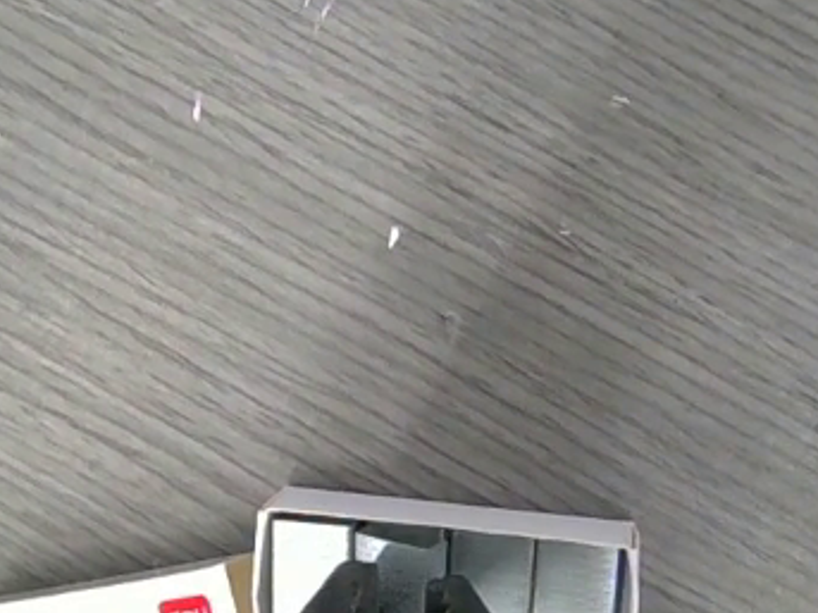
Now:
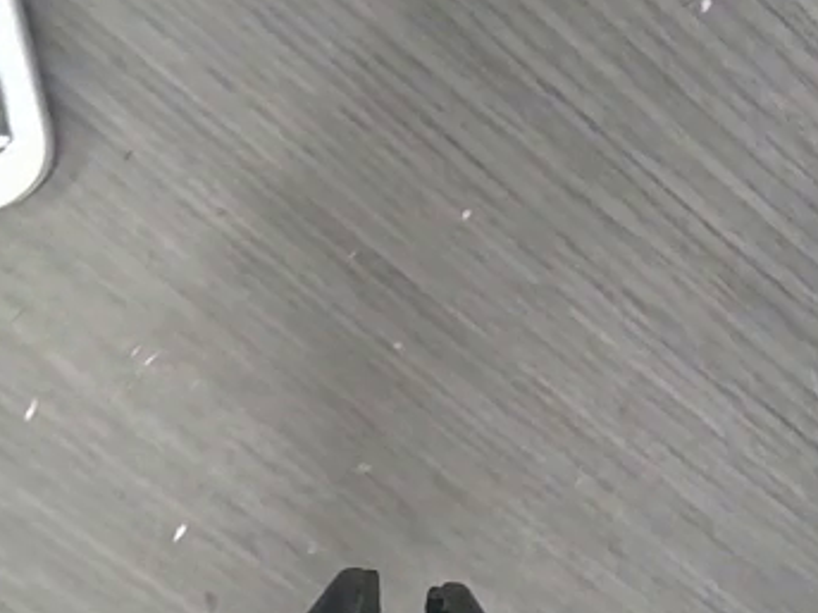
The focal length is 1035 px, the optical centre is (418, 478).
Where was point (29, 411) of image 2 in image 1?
[205, 111]
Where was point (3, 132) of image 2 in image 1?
out of view
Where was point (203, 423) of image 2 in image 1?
[413, 84]
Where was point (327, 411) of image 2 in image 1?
[571, 34]
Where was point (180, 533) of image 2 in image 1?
[402, 241]
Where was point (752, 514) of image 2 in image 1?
out of view
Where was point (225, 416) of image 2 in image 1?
[439, 69]
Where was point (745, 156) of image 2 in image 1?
out of view
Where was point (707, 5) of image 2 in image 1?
out of view
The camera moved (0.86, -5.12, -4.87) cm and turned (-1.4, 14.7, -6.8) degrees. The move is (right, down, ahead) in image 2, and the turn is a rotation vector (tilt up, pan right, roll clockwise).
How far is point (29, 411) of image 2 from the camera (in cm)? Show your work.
Same point in image 1: (205, 111)
Lens distortion: small
Without the rotation = (205, 111) rotated by (1.4, -14.7, 6.8) degrees = (-44, 7)
Shift in y = 7 - 411 = -404 px
Pixels from centre = 7 - 478 = -471 px
Depth = (focal length * move down - pixels from centre * move ahead) / shift = (1035 * (-5.12) - (-471) * (-4.87)) / (-404) = (-5299.2 - 2293.77) / (-404) = -7592.97 / (-404) = 18.8 cm
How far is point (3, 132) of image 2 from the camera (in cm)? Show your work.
Same point in image 1: out of view, so can't triangulate
Depth by eye: about 16.5 cm
